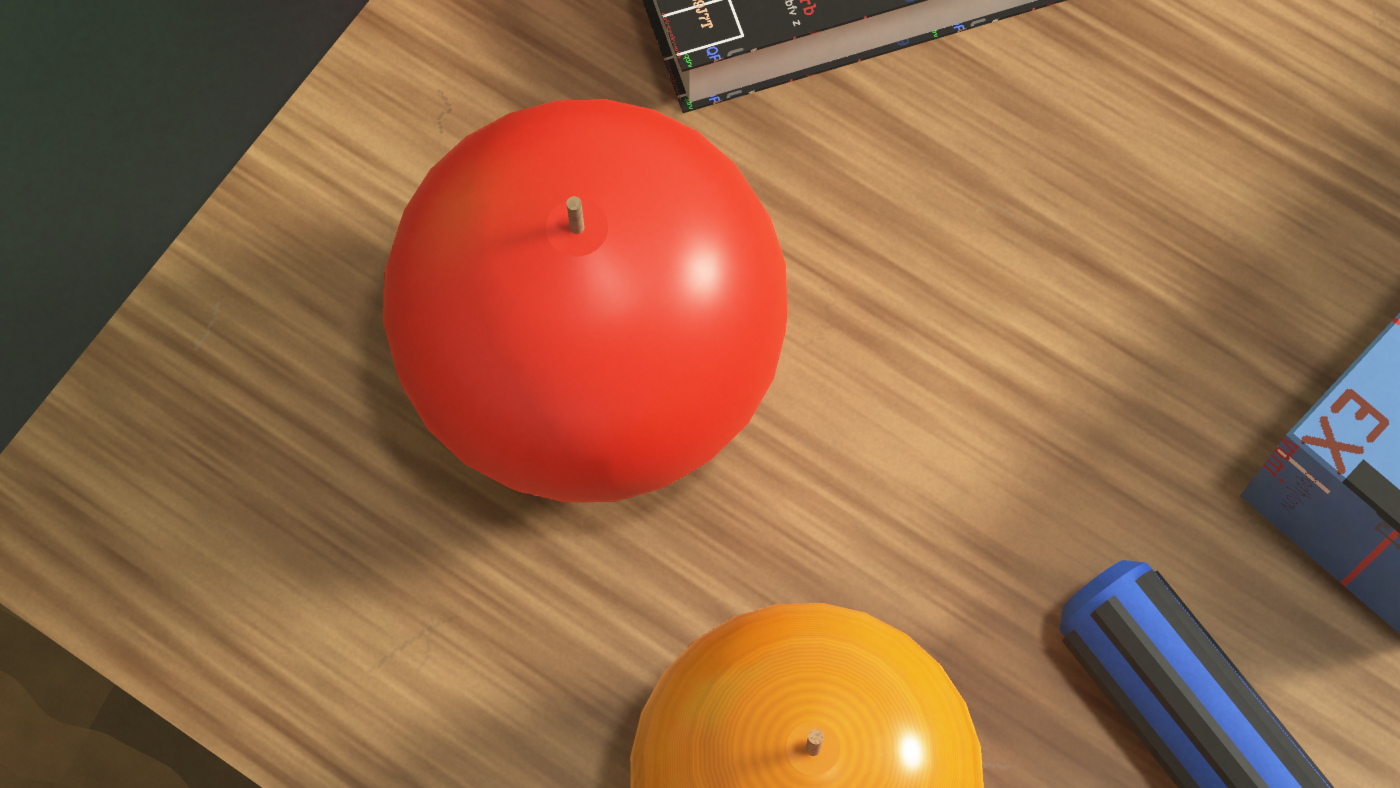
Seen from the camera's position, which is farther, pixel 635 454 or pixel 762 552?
pixel 762 552

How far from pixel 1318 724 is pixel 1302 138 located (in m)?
0.122

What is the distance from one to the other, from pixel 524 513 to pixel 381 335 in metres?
0.047

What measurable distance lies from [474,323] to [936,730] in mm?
104

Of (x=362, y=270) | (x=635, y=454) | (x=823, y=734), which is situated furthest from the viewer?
(x=362, y=270)

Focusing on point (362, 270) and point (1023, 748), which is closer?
point (1023, 748)

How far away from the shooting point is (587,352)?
394mm

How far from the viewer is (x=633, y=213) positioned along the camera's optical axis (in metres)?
0.398

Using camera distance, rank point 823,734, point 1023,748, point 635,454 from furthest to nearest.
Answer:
point 1023,748
point 635,454
point 823,734

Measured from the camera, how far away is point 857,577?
17.57 inches

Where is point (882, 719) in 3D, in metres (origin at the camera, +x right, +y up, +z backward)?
(0.030, -0.054, -0.381)

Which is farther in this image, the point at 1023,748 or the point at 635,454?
the point at 1023,748

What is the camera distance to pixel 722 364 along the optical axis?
404mm

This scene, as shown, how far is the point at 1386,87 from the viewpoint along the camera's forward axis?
0.481 m

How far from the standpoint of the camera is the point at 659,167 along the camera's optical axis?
404 mm

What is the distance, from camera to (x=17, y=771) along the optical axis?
3.778 ft

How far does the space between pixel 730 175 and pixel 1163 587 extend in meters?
0.110

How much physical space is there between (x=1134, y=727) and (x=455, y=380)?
13.9cm

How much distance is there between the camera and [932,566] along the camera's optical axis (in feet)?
1.467

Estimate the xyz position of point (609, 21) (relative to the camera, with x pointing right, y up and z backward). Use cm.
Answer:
(-1.9, 7.8, -48.6)

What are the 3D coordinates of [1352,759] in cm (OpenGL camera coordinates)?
(12.3, -6.9, -43.5)

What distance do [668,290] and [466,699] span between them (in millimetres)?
95

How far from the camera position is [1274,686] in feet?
1.441
